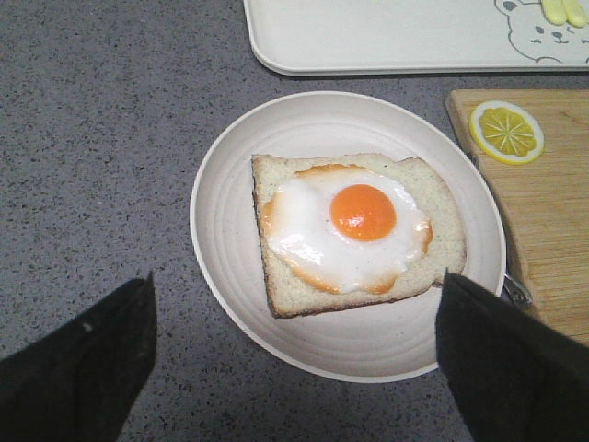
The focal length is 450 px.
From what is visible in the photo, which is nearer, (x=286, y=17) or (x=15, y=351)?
(x=15, y=351)

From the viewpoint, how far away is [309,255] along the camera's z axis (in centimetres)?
26.7

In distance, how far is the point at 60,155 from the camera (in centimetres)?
30.1

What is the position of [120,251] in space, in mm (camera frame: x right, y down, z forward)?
(-106, 31, 275)

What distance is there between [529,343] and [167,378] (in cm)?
21.4

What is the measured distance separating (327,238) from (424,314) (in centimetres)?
7.9

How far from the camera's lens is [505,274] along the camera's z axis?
299 millimetres

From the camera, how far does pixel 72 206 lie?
284 mm

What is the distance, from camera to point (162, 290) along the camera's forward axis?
0.267 metres

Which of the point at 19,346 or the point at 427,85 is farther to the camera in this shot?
the point at 427,85

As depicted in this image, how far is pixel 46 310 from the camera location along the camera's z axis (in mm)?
252

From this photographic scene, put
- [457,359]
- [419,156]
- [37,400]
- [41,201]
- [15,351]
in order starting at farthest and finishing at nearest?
1. [419,156]
2. [41,201]
3. [15,351]
4. [457,359]
5. [37,400]

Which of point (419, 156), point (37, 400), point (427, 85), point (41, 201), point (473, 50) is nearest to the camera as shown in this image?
point (37, 400)

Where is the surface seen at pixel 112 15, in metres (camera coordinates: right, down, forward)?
(-0.149, -0.151, 0.372)

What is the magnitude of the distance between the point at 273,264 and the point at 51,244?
0.133m

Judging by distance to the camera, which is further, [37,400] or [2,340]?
[2,340]

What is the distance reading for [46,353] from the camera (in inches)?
2.83

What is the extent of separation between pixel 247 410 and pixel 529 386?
0.199 meters

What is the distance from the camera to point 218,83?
1.161 ft

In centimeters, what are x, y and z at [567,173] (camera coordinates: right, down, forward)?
(20.5, -2.0, 34.3)

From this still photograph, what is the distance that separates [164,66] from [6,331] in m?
0.212

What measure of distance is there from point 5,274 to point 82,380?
224mm

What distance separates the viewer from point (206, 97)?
1.133 feet
